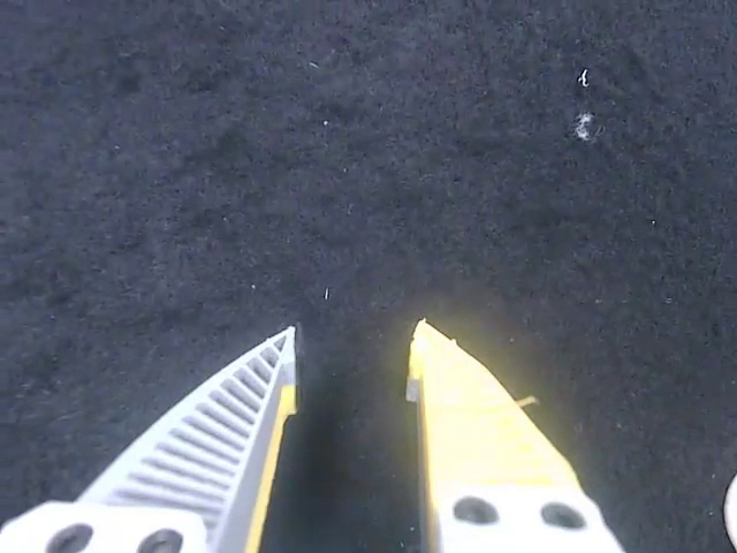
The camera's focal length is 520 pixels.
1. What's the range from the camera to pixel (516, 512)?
I'd estimate 7.4cm.
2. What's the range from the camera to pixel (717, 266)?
I'd estimate 20.4cm.
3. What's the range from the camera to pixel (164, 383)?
I'd estimate 14.7cm.
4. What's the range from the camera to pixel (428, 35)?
I'd estimate 18.0cm.
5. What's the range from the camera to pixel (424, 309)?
I'd estimate 17.0cm.
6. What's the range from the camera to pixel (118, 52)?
I'd estimate 15.2cm.
